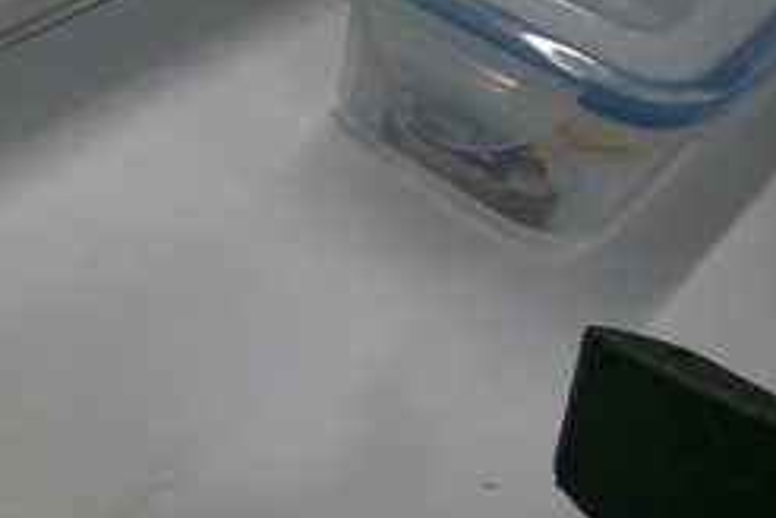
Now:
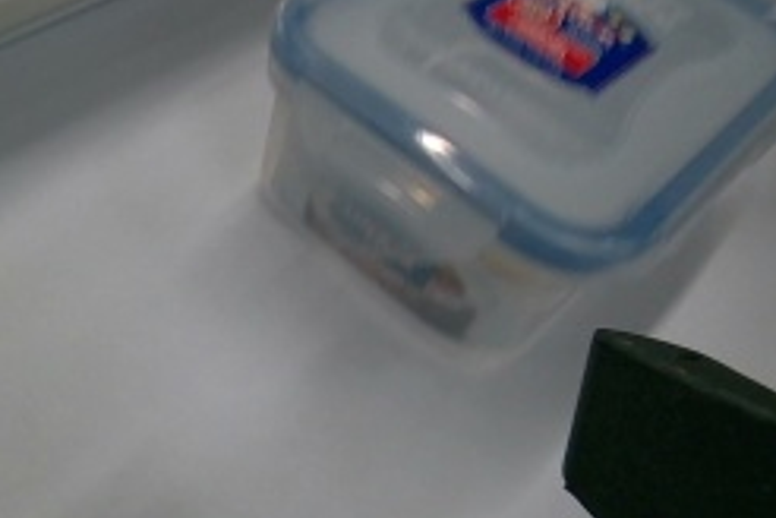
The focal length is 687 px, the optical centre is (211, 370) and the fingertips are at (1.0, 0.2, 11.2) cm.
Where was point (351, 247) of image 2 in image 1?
[429, 153]
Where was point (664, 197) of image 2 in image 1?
[750, 47]
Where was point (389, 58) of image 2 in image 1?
out of view
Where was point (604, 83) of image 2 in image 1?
out of view
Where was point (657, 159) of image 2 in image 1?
[744, 18]
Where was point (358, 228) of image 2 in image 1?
[437, 130]
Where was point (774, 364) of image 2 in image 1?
out of view
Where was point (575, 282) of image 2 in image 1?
[657, 140]
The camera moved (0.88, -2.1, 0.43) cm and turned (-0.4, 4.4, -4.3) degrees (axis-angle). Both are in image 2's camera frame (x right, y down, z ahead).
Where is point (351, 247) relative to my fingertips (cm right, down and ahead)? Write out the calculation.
Match in image 1: (429, 153)
Lens distortion: small
With the camera's turn undone = (429, 153) rotated by (0.4, -4.4, 4.3) degrees = (388, 167)
Shift in y = 167 − 247 = -80 px
Pixels from centre = 167 − 370 = -203 px
Depth = (focal length × move down − pixels from centre × move ahead) ÷ shift = (687 × (-2.1) − (-203) × 0.43) ÷ (-80) = (-1442.7 − (-87.29)) ÷ (-80) = -1355.41 ÷ (-80) = 16.9 cm
Right of the camera = (x − centre x) × depth ÷ focal length = (351 − 211) × 16.9 ÷ 687 = 3.4 cm
Down from the camera = (y − centre y) × depth ÷ focal length = (247 − 370) × 16.9 ÷ 687 = -3.0 cm
From the fingertips = (right, down, depth) − fingertips = (3.4, -3.0, 16.9) − (1.0, 0.2, 11.2) = (2.4, -3.2, 5.7) cm
Between the fingers? no
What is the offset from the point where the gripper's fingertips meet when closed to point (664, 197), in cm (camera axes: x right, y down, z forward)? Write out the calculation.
Match in image 1: (750, 47)
Lens distortion: small
With the camera's turn undone = (750, 47) rotated by (0.4, -4.4, 4.3) degrees = (692, 97)
Shift in y = 97 − 197 = -100 px
Pixels from centre = 97 − 370 = -273 px
Depth = (focal length × move down − pixels from centre × move ahead) ÷ shift = (687 × (-2.1) − (-273) × 0.43) ÷ (-100) = (-1442.7 − (-117.39)) ÷ (-100) = -1325.31 ÷ (-100) = 13.3 cm
Right of the camera = (x − centre x) × depth ÷ focal length = (664 − 211) × 13.3 ÷ 687 = 8.8 cm
Down from the camera = (y − centre y) × depth ÷ focal length = (197 − 370) × 13.3 ÷ 687 = -3.3 cm
From the fingertips = (right, down, depth) − fingertips = (8.8, -3.3, 13.3) − (1.0, 0.2, 11.2) = (7.8, -3.5, 2.1) cm
Between the fingers? no
